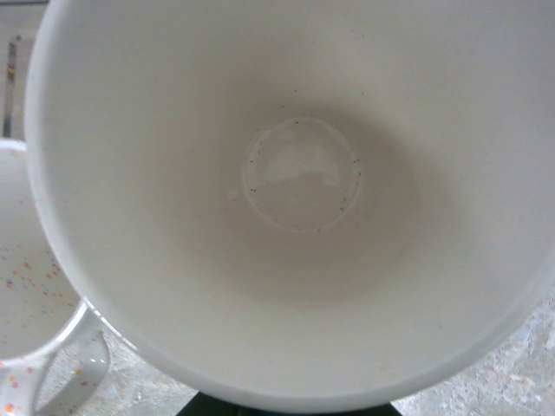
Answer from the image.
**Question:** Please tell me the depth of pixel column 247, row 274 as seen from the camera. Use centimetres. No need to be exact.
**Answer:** about 9 centimetres

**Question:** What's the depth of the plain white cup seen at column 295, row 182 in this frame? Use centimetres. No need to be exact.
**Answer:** about 15 centimetres

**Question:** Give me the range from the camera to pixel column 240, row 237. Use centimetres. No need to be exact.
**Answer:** about 11 centimetres

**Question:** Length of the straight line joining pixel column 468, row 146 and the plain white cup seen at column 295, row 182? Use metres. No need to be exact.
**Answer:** about 0.08 metres

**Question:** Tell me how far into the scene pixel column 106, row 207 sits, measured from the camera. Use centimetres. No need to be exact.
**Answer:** about 6 centimetres

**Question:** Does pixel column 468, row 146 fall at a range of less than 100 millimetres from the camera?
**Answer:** yes

